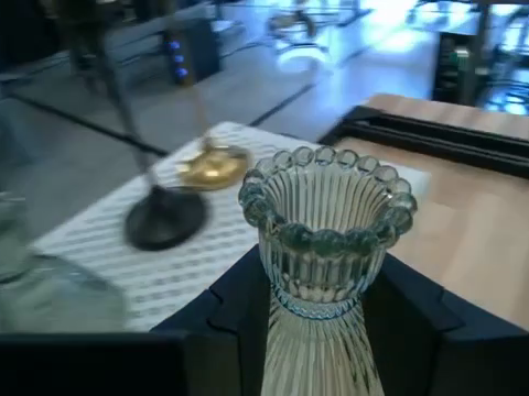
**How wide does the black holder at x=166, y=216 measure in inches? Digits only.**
2.4

